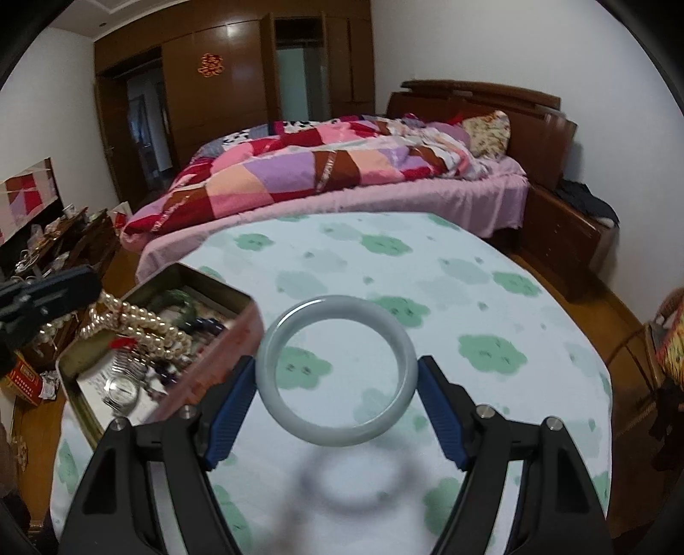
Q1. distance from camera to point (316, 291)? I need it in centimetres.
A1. around 29.2 centimetres

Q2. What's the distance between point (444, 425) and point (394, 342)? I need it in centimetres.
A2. around 4.8 centimetres

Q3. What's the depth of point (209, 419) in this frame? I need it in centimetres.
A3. around 7.0 centimetres

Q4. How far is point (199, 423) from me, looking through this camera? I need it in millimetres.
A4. around 68 millimetres

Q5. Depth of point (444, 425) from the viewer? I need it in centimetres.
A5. around 7.6 centimetres

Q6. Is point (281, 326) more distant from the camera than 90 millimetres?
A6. yep

